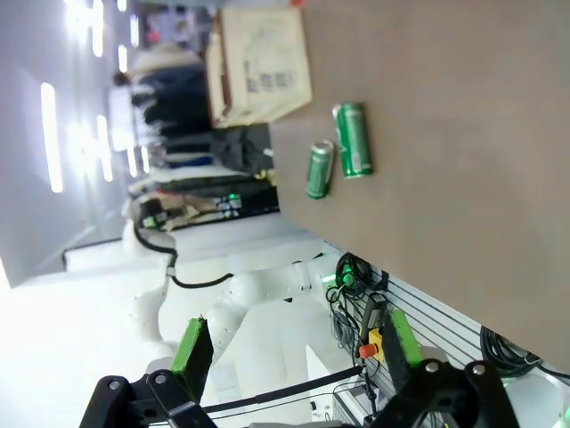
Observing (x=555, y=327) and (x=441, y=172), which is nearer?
(x=555, y=327)

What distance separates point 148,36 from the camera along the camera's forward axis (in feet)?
8.12

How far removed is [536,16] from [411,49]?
0.21 meters

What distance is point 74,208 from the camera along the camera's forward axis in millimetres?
2367

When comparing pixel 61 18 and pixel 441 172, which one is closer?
pixel 441 172

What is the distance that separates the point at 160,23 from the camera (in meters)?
2.48

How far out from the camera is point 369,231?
0.60 meters

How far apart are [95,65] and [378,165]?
3.00 meters

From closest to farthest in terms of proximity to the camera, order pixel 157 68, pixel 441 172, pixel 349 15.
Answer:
pixel 441 172 < pixel 349 15 < pixel 157 68

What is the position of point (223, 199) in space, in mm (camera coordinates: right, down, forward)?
(-356, -120, 1749)

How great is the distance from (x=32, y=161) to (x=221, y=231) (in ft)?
5.42

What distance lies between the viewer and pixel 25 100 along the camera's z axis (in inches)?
70.34

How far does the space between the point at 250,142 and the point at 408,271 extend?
3.839 feet

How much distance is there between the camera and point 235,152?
1.58 m

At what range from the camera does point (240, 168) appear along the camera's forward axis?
1.58m

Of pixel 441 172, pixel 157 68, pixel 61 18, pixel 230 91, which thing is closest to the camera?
pixel 441 172

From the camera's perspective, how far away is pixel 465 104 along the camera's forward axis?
329 millimetres

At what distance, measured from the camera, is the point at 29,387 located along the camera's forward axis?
1.62 m

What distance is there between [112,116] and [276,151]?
2243mm

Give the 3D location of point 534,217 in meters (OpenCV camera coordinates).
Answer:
(0.252, -0.004, 0.267)

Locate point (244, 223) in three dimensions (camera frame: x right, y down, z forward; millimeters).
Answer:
(-254, 12, 1840)

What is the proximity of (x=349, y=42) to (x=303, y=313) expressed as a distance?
167.1 centimetres

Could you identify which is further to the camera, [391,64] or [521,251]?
[391,64]
